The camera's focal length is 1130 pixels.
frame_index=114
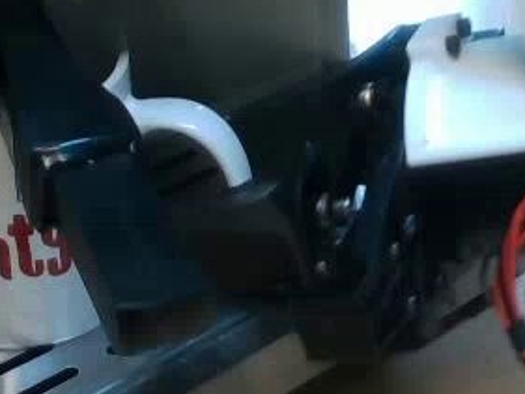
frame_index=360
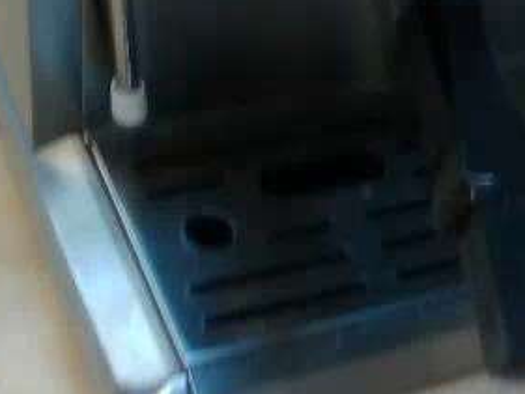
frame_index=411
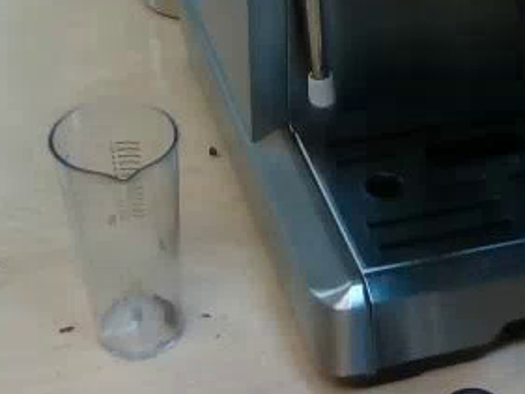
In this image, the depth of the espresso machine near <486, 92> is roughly 581 millimetres.
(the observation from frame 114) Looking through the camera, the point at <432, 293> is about 324 millimetres away.
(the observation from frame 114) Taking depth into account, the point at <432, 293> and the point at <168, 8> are 197 millimetres apart.
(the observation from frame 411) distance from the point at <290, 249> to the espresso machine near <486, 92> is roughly 146 millimetres
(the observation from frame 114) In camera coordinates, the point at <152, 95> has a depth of 484 millimetres.
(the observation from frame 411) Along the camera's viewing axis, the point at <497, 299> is 494 millimetres out.
